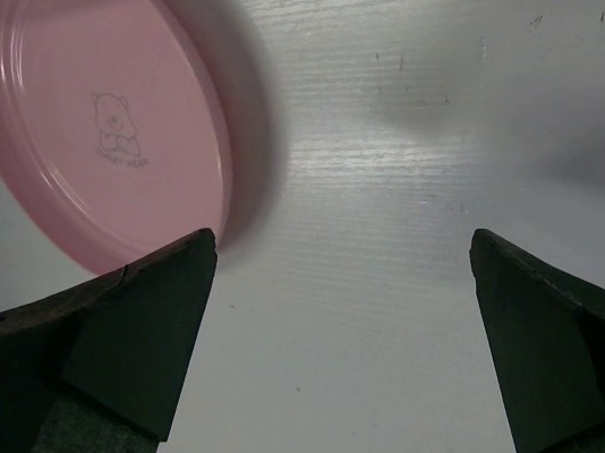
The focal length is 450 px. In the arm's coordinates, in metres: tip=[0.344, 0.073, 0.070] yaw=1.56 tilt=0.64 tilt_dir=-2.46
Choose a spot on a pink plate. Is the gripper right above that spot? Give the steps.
Pink plate: at (107, 140)
Where the gripper would land: (401, 181)
Gap right in the image ≈ -0.183 m
Gap up in the image ≈ -0.003 m
Image right, in the arm's axes = (cos(yaw), sin(yaw)) = (cos(1.56), sin(1.56)) = (0.011, 1.000)
Image up, in the arm's axes = (-sin(yaw), cos(yaw)) = (-1.000, 0.011)
Move = gap right · image right + gap up · image up = -0.183 · (0.011, 1.000) + (-0.003) · (-1.000, 0.011) = (0.001, -0.183) m
New position = tip + move = (0.344, 0.073) + (0.001, -0.183) = (0.345, -0.110) m
Distance to move = √(0.001² + (-0.183)²) = 0.183 m
Lined up (within 0.02 m)? 0.183 ≥ 0.02, so no
